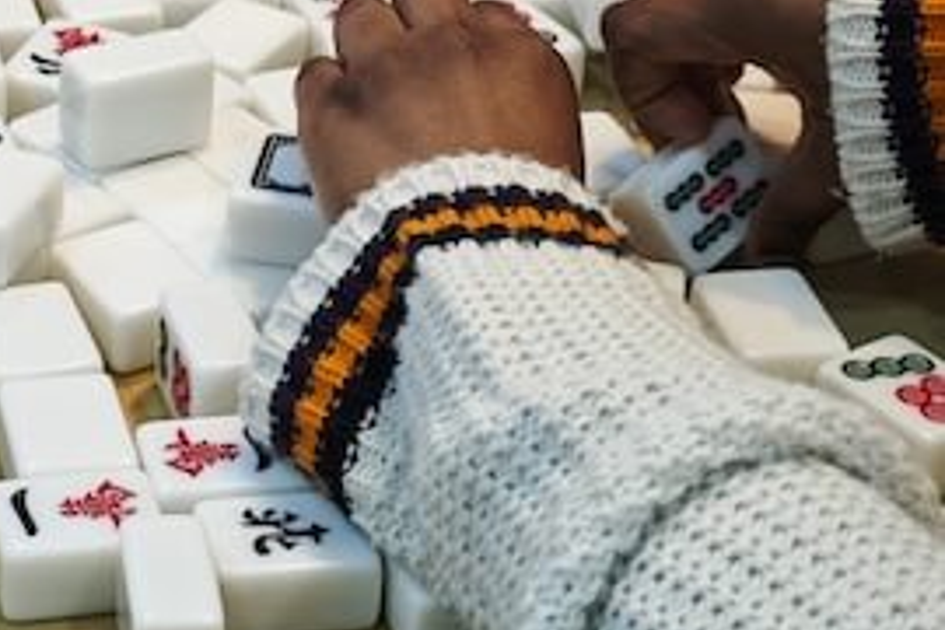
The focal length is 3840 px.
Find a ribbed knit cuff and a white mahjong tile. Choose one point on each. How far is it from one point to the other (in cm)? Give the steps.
Ribbed knit cuff: pixel (376, 285), depth ≈ 98.5 cm
White mahjong tile: pixel (169, 621), depth ≈ 94.4 cm
Offset in the image plane ≈ 9.7 cm
Depth offset = 98.5 − 94.4 = 4.1 cm
Distance = √(offset in the image plane² + depth offset²) = √(9.7² + 4.1²) = 10.5 cm
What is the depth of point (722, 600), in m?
0.88
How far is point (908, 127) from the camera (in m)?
1.05
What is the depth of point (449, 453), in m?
0.94
